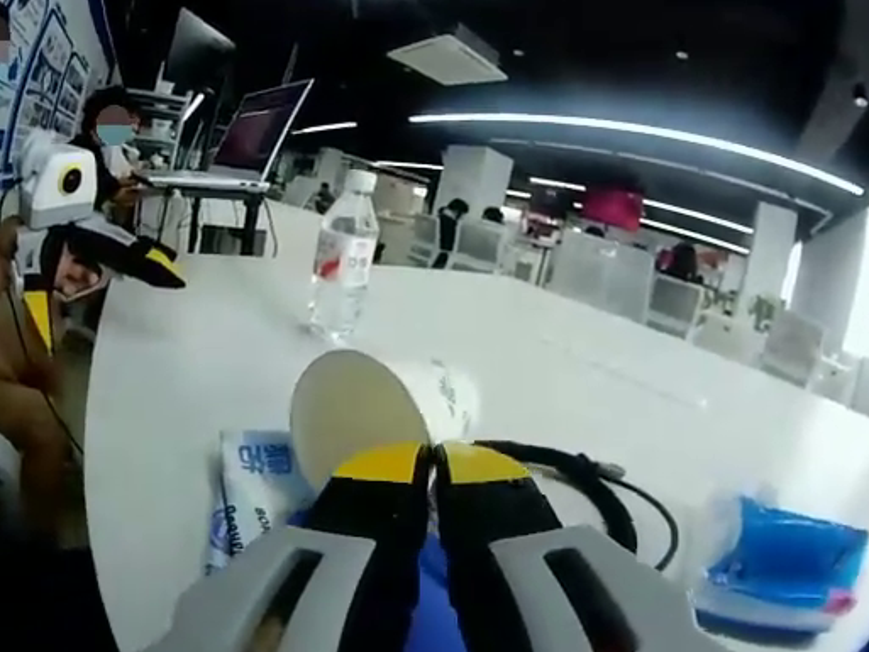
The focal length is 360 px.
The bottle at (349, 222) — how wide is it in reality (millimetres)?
I'd say 58 millimetres.
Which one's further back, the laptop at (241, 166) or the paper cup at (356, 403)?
That's the laptop.
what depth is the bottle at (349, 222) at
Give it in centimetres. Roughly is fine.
I'd estimate 35 centimetres.
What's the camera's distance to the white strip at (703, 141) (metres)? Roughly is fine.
It's 3.03 metres away.
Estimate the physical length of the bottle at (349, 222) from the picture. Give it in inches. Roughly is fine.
I'd put the bottle at (349, 222) at 7 inches.
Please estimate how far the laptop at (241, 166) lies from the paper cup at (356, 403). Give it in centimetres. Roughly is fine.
76 centimetres
